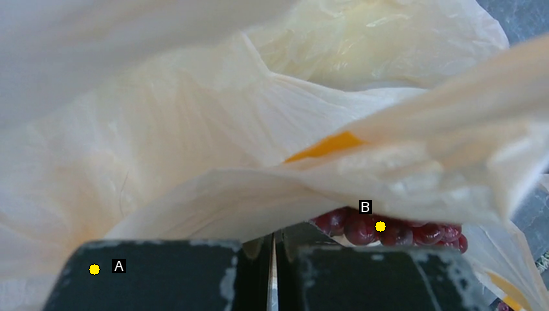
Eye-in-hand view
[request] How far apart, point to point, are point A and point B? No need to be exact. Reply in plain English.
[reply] Between point A and point B, the distance is 175 mm.
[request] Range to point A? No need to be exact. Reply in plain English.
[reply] Point A lies at roughly 31 mm from the camera.
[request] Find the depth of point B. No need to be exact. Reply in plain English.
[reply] The camera sees point B at a depth of 180 mm.
